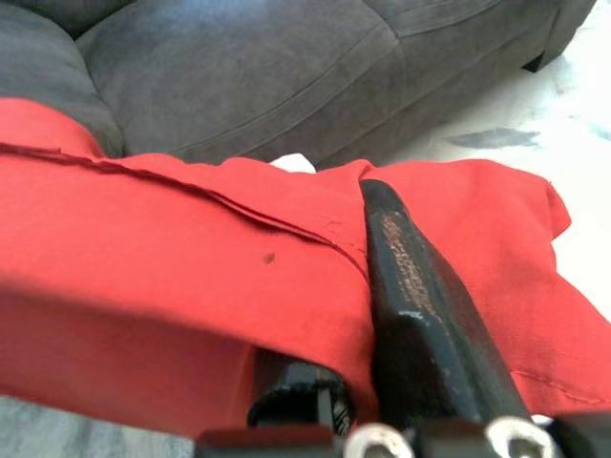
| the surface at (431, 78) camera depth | 28.8 inches |
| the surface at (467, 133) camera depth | 41.3 inches |
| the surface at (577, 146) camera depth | 37.3 inches |
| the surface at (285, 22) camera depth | 26.3 inches |
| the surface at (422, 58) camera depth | 27.3 inches |
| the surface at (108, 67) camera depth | 27.3 inches |
